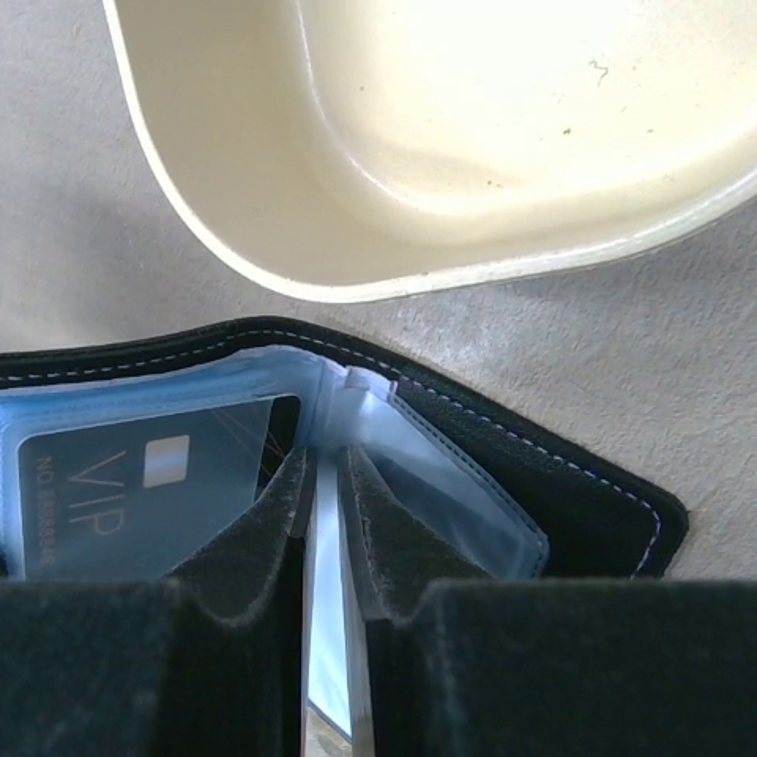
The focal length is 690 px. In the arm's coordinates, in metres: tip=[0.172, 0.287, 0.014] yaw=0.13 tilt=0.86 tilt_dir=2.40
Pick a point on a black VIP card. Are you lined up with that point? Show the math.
Black VIP card: at (142, 484)
Going straight down, the gripper lands at: (347, 449)
Offset right in the image ~ -0.015 m
Offset up in the image ~ 0.004 m
Image right, in the arm's axes = (cos(yaw), sin(yaw)) = (cos(0.13), sin(0.13)) = (0.992, 0.130)
Image up, in the arm's axes = (-sin(yaw), cos(yaw)) = (-0.130, 0.992)
Move = offset right * image right + offset up * image up = -0.015 * (0.992, 0.130) + 0.004 * (-0.130, 0.992) = (-0.015, 0.002) m
Target = tip + move = (0.172, 0.287) + (-0.015, 0.002) = (0.157, 0.289) m
Distance to move = sqrt((-0.015)**2 + 0.002**2) = 0.015 m
Lined up (within 0.02 m)? 0.015 < 0.02, so yes
